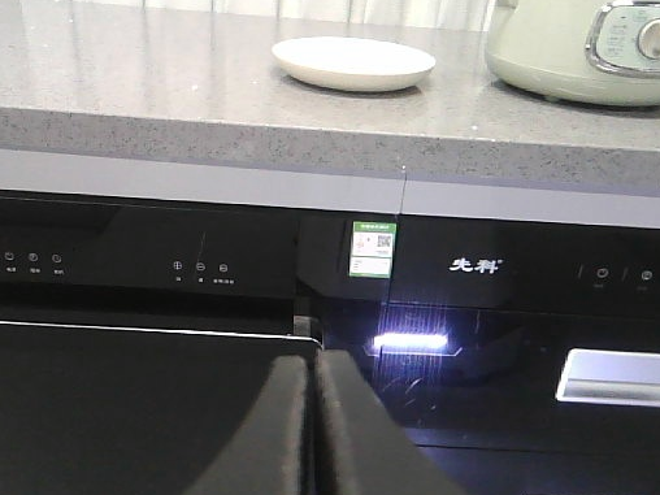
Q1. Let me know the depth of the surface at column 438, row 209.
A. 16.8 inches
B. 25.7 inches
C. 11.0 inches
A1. B. 25.7 inches

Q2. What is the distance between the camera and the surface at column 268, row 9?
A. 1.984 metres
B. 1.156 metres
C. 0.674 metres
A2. B. 1.156 metres

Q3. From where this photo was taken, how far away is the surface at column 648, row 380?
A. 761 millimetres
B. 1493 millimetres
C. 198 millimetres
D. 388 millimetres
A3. A. 761 millimetres

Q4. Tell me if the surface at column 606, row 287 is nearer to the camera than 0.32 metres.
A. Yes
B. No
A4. B. No

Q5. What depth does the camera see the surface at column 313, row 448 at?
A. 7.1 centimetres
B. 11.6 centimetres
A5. B. 11.6 centimetres

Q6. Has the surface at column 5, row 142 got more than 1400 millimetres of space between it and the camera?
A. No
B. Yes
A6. A. No

